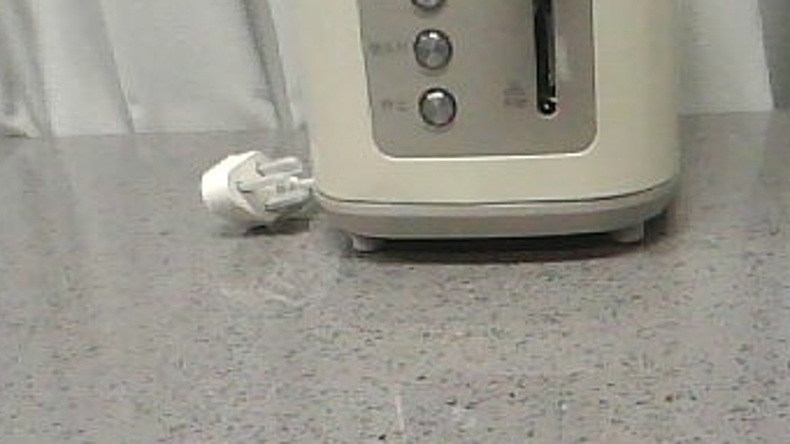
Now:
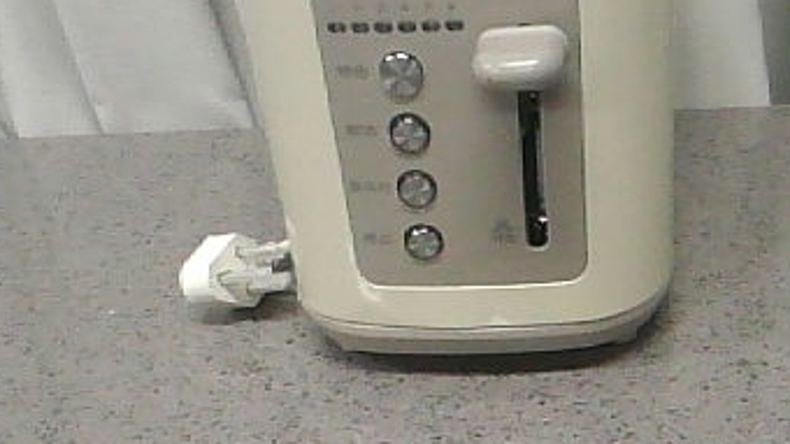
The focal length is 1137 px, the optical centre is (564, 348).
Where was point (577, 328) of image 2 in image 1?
[585, 206]
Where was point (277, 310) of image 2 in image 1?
[293, 228]
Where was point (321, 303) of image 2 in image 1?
[337, 187]
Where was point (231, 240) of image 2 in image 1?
[251, 156]
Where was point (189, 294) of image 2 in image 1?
[208, 199]
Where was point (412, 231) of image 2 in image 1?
[427, 95]
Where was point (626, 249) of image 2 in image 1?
[633, 125]
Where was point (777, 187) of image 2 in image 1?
[781, 155]
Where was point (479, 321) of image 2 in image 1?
[489, 197]
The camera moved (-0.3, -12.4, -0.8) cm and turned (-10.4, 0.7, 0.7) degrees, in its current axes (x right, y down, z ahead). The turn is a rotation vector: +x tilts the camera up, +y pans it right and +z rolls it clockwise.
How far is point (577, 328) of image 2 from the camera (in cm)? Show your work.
In image 1: (585, 206)
Lens distortion: small
With the camera's turn undone = (585, 206) rotated by (10.4, -0.7, -0.7) degrees = (569, -11)
Disparity in y = -11 - 328 = -339 px
Pixels from centre = -11 - 348 = -359 px
Depth = (focal length * move down - pixels from centre * move ahead) / disparity = (1137 * (-12.4) - (-359) * (-0.8)) / (-339) = (-14098.8 - 287.2) / (-339) = -14386 / (-339) = 42.4 cm
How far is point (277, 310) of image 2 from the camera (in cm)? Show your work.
In image 1: (293, 228)
Lens distortion: small
With the camera's turn undone = (293, 228) rotated by (10.4, -0.7, -0.7) degrees = (265, 16)
Disparity in y = 16 - 310 = -294 px
Pixels from centre = 16 - 348 = -332 px
Depth = (focal length * move down - pixels from centre * move ahead) / disparity = (1137 * (-12.4) - (-332) * (-0.8)) / (-294) = (-14098.8 - 265.6) / (-294) = -14364.4 / (-294) = 48.9 cm
